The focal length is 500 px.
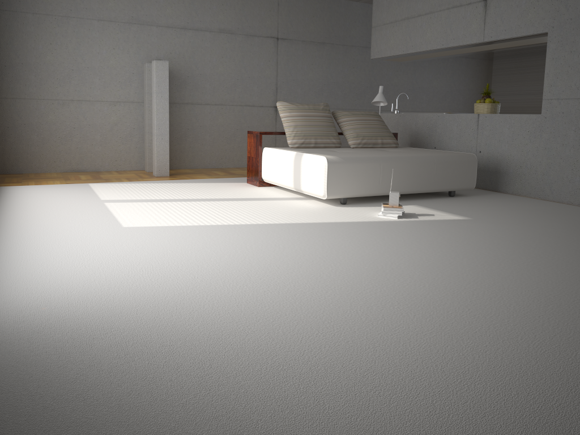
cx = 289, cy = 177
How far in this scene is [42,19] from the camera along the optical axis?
725 cm

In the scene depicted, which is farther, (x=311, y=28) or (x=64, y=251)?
(x=311, y=28)

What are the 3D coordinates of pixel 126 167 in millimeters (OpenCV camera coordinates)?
(-2622, -153, 8035)

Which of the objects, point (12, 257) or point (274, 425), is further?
point (12, 257)

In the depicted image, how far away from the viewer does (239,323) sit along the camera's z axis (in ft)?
7.27

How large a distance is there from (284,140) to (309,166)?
13.1 ft

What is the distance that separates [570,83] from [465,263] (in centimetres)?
351

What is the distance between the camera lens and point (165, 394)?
5.38ft

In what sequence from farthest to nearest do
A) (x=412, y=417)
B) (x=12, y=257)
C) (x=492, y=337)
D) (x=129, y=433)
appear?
(x=12, y=257) > (x=492, y=337) > (x=412, y=417) > (x=129, y=433)

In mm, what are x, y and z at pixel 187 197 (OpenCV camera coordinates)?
(-1135, 227, 5528)

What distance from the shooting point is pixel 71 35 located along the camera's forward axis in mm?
7447

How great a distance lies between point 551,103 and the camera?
230 inches

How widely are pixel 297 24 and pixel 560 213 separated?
227 inches

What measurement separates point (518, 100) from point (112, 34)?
838 cm

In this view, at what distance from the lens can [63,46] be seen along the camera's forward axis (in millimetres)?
7423

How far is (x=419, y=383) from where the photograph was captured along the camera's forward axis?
174 centimetres

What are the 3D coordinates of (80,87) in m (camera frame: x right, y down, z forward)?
(-3.18, -1.36, 7.58)

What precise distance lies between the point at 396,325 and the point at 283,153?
3.85m

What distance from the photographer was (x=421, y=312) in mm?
2389

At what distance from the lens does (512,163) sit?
633 cm

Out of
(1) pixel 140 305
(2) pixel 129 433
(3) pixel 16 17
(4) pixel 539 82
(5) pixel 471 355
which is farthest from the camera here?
(4) pixel 539 82

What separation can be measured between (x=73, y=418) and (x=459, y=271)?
2290 mm
